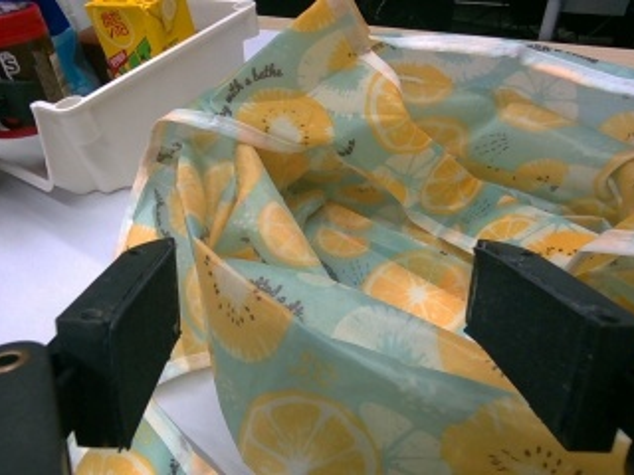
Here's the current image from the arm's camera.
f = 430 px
<question>Camera-to-point at (167, 36) range, in millimetres?</question>
<answer>about 302 mm</answer>
<question>What's the range from the camera to the citrus-print cloth bag at (419, 198), in millimetres?</question>
<answer>about 239 mm</answer>
<question>Has the point at (528, 80) got more than 99 mm of space between it and the camera?</question>
<answer>yes</answer>
<question>What distance is the point at (531, 109) from the camera at, in millimetres?</question>
<answer>about 221 mm</answer>
<question>The point at (422, 276) closer than 400 mm to the lens?</question>
<answer>yes</answer>
<question>Give the depth of the point at (369, 442) relative to the camera. (in millimetres)</question>
<answer>about 120 mm</answer>
<question>Tell me how far into the scene the point at (86, 282) sits, measured from the camera. (in millimetres)</question>
<answer>about 253 mm</answer>
